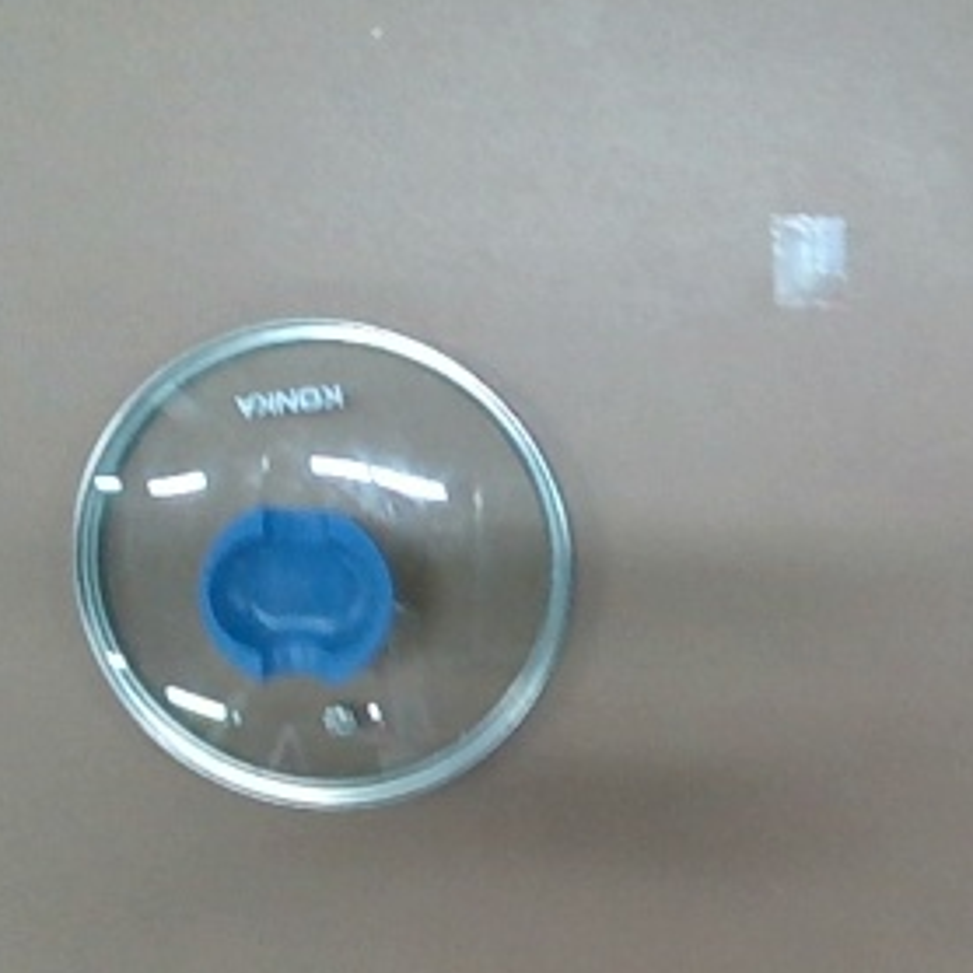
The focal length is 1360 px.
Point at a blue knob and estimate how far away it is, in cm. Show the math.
Location: (292, 586)
Edge pixels: (201, 595), (393, 595)
Span in the image = 393 − 201 = 192 px
Real span ≈ 6.0 cm
Distance from the camera = focal length × real span / span in the image = 1360 × 6.0 / 192 = 42.5 cm
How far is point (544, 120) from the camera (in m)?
0.450
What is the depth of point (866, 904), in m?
0.502
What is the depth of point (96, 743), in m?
0.482
